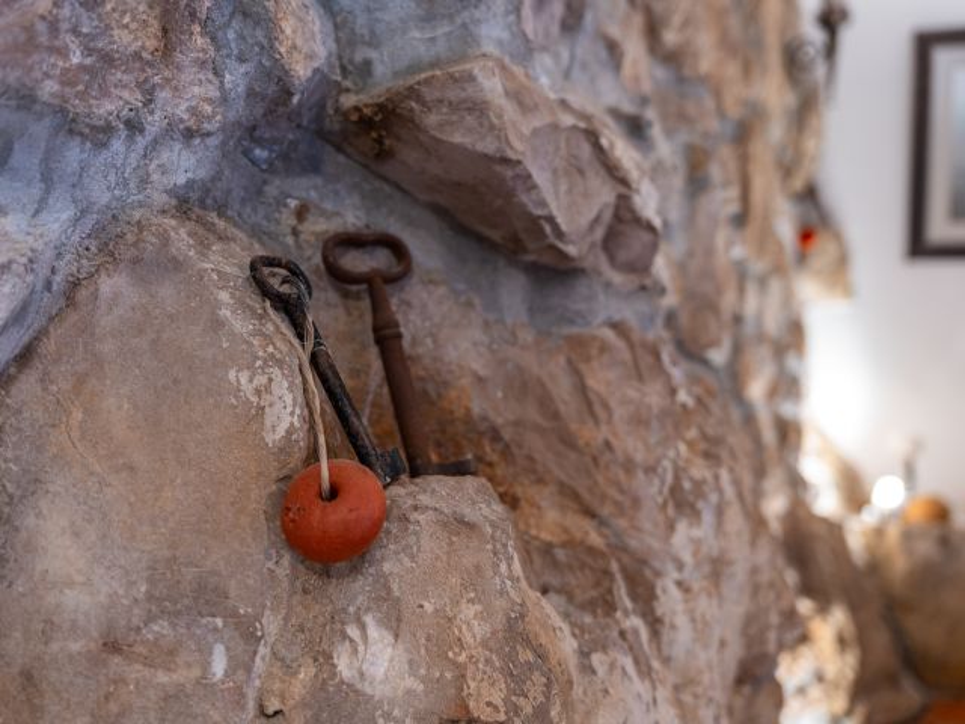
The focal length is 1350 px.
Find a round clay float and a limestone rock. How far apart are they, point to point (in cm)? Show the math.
Round clay float: pixel (333, 515), depth ≈ 60.3 cm
Limestone rock: pixel (511, 165), depth ≈ 73.0 cm
Gap in the image plane ≈ 19.3 cm
Depth gap = 73.0 - 60.3 = 12.7 cm
Distance = √(gap in the image plane² + depth gap²) = √(19.3² + 12.7²) = 23.1 cm
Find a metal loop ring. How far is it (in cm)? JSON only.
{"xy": [361, 245], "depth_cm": 73.6}
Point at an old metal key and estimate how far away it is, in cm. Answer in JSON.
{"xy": [391, 344], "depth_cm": 71.5}
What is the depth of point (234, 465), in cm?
62.3
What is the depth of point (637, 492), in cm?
79.6
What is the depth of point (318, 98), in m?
0.715
